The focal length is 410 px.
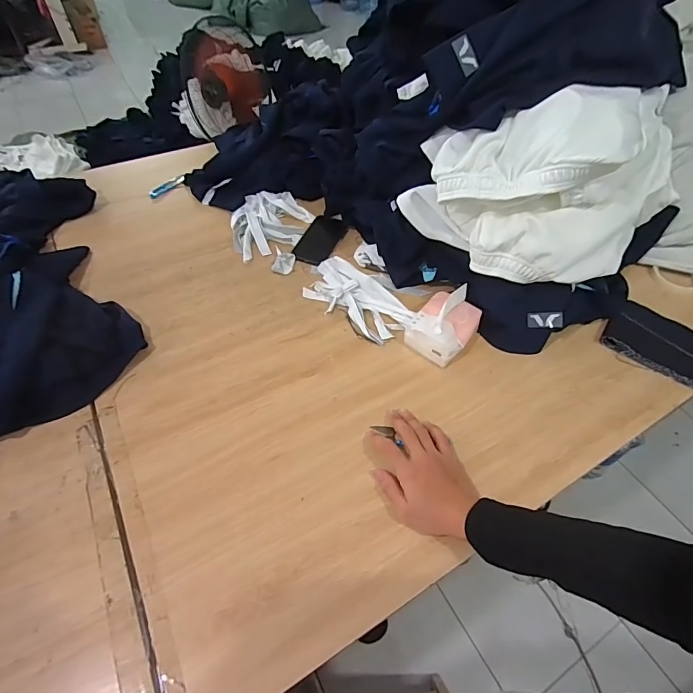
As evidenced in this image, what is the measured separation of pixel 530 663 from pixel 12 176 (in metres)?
1.854

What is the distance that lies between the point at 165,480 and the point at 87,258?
0.562 meters

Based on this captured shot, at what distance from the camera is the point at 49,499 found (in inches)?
22.06

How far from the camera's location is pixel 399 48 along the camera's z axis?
0.767 metres

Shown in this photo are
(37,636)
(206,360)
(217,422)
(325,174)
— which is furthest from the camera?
(325,174)

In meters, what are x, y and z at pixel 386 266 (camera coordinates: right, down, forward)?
(0.083, -0.168, 0.857)

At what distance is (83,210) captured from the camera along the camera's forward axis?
0.943 metres

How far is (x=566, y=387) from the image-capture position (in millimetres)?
709

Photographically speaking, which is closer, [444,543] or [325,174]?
[444,543]

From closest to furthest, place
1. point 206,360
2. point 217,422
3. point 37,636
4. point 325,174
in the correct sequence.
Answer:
point 37,636 < point 217,422 < point 206,360 < point 325,174

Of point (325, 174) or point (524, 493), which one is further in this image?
point (325, 174)

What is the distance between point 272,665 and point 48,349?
532 mm

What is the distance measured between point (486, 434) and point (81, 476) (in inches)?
23.48

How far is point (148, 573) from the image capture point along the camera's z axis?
1.667ft

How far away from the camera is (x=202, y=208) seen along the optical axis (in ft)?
3.243

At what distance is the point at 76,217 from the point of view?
3.068 feet

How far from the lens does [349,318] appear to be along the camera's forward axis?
0.776m

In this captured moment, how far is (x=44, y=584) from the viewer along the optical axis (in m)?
0.493

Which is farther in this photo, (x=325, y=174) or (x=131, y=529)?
(x=325, y=174)

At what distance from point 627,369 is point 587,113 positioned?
0.428 metres

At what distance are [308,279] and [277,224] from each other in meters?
0.179

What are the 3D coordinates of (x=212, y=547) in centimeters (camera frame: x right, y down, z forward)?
(-17.1, 25.7, 52.4)

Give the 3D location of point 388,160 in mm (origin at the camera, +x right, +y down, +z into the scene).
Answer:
(81, -358, 787)
